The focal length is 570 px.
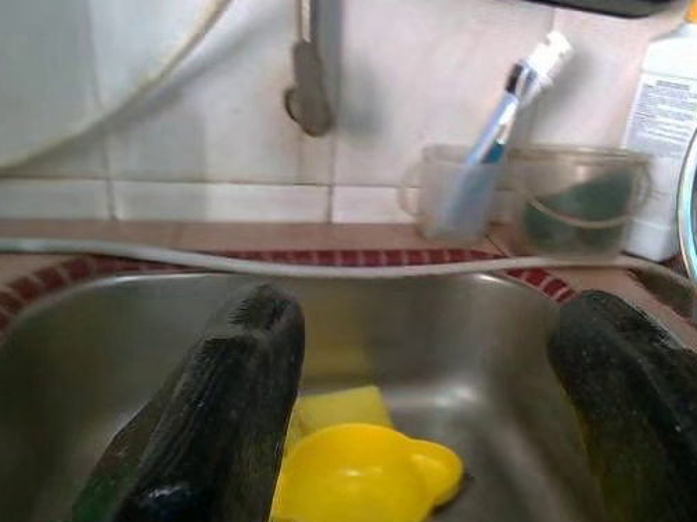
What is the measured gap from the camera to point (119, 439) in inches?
2.69

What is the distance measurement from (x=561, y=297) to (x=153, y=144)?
0.35m

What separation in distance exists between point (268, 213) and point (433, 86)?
186 millimetres

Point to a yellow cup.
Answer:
(354, 497)

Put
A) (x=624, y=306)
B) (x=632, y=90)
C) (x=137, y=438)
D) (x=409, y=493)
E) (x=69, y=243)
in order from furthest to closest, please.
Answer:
1. (x=632, y=90)
2. (x=69, y=243)
3. (x=409, y=493)
4. (x=624, y=306)
5. (x=137, y=438)

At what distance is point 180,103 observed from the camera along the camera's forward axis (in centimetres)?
46.3

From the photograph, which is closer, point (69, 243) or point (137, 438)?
point (137, 438)

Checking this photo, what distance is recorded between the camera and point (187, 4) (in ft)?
1.43

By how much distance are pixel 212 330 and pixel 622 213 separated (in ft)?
1.47

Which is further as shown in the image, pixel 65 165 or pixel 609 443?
pixel 65 165

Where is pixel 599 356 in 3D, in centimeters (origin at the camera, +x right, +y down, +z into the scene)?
(3.8, 1.5, 8.3)

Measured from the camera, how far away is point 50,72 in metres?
0.44

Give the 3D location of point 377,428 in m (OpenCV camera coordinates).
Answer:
(0.023, 0.126, 0.417)

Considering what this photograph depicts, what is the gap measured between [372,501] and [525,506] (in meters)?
0.13

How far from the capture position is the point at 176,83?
17.97 inches

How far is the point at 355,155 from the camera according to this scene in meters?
0.51

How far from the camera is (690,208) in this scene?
0.22 meters

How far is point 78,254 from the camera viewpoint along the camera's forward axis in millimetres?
429
